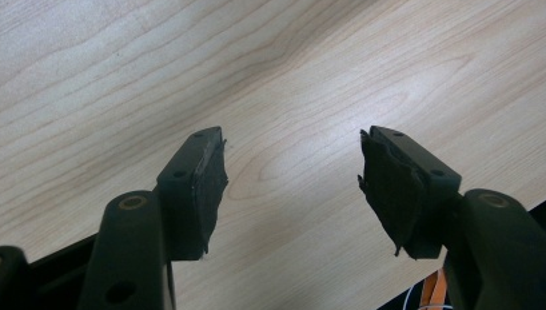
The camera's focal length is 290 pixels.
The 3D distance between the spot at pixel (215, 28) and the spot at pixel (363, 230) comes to 0.15 meters.
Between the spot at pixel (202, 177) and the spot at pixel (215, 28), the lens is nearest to the spot at pixel (202, 177).
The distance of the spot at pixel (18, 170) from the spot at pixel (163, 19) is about 0.11 meters.
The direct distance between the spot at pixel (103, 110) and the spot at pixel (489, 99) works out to 0.24 meters.
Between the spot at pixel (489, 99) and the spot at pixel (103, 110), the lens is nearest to the spot at pixel (103, 110).
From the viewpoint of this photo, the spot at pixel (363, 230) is 0.19 meters away.
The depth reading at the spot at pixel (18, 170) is 0.16 meters.
